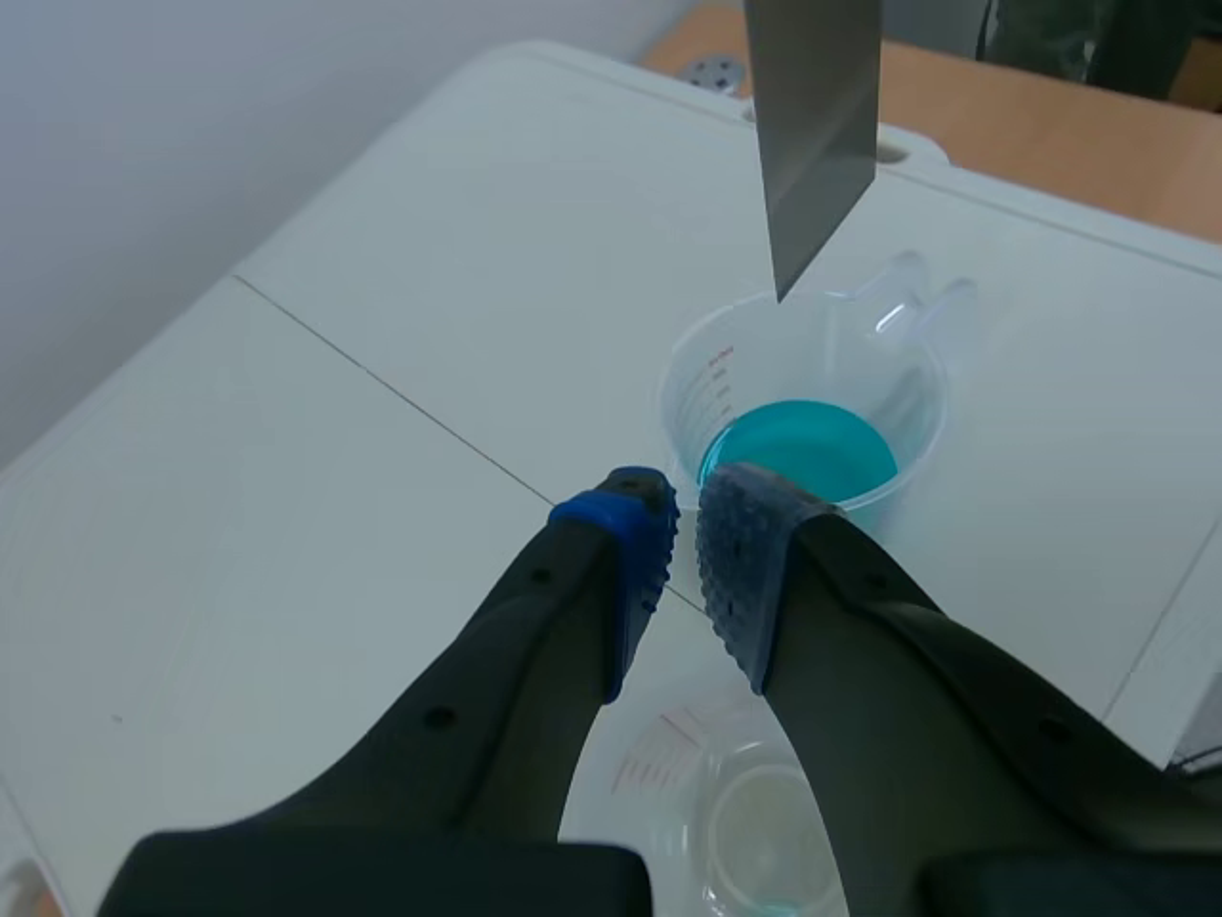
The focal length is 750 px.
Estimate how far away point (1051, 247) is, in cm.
35.2
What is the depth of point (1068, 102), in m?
0.654
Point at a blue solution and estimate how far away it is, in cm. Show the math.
Location: (816, 444)
Opposite edges: (716, 437), (894, 461)
Size in pixels = √((894 - 716)² + (461 - 437)²) = 180 px
Actual size ≈ 7.1 cm
Distance = focal length · actual size / size in pixels = 750 · 7.1 / 180 = 29.6 cm
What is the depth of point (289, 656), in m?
0.343
